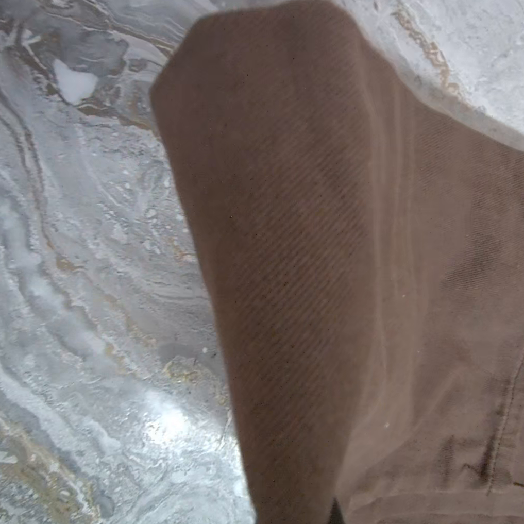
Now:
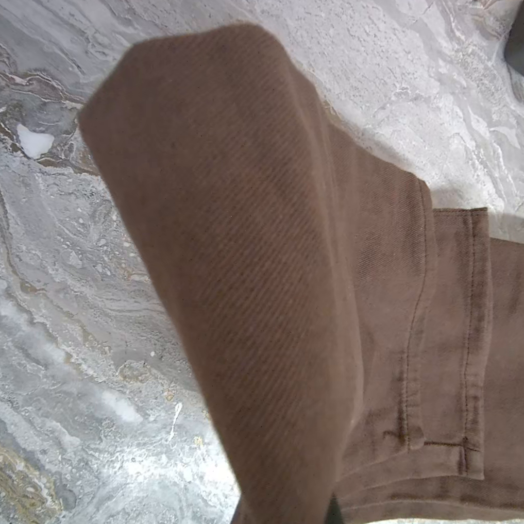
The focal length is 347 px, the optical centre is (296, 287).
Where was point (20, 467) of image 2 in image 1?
[54, 468]
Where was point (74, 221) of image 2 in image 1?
[120, 186]
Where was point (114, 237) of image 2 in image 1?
[165, 208]
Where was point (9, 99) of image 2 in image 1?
[45, 25]
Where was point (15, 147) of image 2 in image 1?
[51, 89]
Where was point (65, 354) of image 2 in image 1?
[105, 344]
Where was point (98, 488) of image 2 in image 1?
[139, 496]
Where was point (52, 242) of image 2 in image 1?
[94, 210]
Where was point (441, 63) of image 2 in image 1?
out of view
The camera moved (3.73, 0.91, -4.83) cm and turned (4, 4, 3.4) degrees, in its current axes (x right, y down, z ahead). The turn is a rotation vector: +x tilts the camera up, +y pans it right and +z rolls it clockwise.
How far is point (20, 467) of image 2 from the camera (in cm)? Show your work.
Match in image 1: (54, 468)
Lens distortion: small, but non-square pixels can throw off triangulation
Estimated depth ~ 24.1 cm
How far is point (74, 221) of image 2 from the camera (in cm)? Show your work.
Match in image 1: (120, 186)
Lens distortion: small, but non-square pixels can throw off triangulation
Estimated depth ~ 23.9 cm
